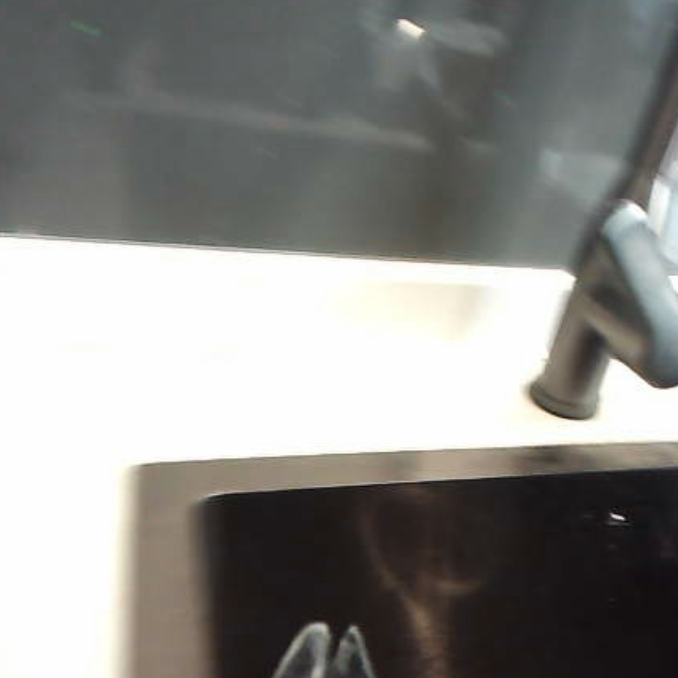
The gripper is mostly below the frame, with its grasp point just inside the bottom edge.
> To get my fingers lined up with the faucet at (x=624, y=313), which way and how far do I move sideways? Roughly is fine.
right by 4 inches
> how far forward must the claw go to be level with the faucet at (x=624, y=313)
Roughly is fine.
roughly 10 inches
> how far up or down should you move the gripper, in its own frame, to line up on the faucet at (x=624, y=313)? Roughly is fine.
down by 3 inches
